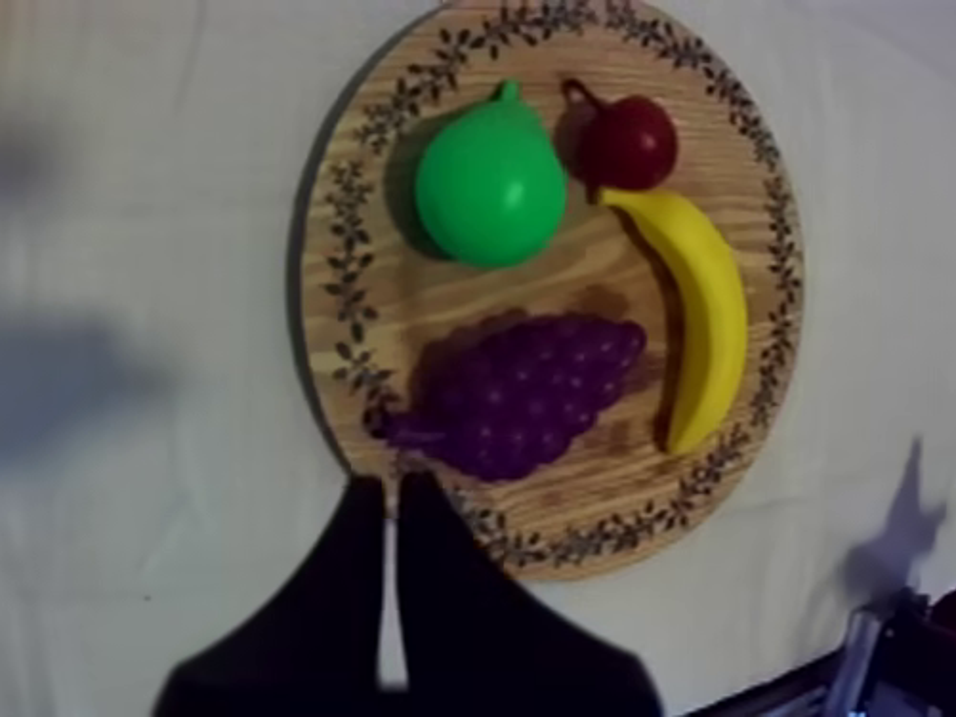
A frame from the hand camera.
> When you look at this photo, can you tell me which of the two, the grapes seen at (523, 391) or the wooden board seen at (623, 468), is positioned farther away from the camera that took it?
wooden board
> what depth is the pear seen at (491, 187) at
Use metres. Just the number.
0.313
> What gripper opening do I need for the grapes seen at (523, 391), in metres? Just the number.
0.068
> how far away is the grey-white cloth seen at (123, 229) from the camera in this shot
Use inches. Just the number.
12.5
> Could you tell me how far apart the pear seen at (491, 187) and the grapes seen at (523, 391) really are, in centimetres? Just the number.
9.3
